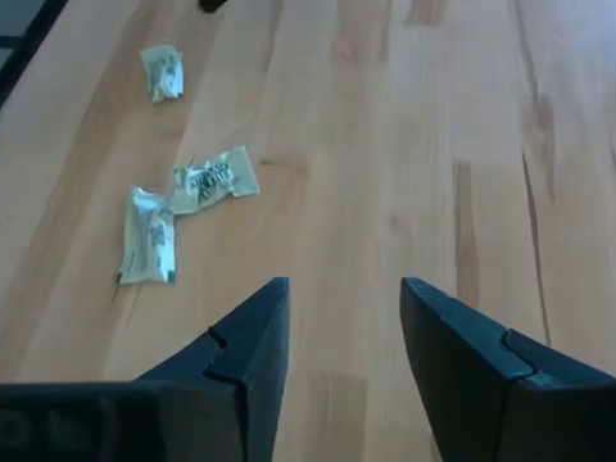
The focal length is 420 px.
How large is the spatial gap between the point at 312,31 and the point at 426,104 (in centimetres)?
11.1

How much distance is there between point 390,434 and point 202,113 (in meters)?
0.229

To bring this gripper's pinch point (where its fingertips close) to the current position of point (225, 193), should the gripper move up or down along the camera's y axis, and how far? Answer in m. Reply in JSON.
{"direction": "up", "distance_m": 0.041}

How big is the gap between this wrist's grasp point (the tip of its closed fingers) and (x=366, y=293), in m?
0.117

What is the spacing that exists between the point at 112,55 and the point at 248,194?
0.174 meters

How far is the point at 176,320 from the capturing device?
8.73 inches

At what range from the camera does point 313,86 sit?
0.968 feet

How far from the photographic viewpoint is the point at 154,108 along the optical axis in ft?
0.962

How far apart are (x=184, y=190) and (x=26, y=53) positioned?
8.03 inches

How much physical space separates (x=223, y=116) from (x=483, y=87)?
180 millimetres

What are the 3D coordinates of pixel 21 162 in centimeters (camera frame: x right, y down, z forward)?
(-19.0, -4.5, 27.7)

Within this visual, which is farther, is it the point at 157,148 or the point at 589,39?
the point at 589,39

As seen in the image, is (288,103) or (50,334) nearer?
(50,334)

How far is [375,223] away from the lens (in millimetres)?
242

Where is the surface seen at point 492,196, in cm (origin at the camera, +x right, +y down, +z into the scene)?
(10.9, -2.0, 24.6)

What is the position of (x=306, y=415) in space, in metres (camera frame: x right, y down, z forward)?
(-0.001, 0.087, 0.197)

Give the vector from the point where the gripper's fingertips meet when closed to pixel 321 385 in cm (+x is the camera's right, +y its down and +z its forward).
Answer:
(-0.5, 5.7, 9.4)

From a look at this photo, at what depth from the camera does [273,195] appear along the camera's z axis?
0.255 meters

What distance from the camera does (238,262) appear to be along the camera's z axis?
23.5cm

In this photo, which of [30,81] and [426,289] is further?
[30,81]

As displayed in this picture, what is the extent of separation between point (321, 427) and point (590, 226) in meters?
0.186

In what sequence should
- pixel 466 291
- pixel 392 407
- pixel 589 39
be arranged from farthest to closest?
pixel 589 39 > pixel 466 291 > pixel 392 407

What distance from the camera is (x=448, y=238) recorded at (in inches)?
9.28

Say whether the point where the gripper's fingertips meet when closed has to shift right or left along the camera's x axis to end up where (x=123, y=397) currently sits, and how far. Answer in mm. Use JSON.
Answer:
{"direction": "left", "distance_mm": 27}

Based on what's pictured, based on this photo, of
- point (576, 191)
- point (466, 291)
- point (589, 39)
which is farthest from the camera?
point (589, 39)

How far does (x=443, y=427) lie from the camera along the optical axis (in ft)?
0.270

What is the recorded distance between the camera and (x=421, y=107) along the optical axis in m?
0.281
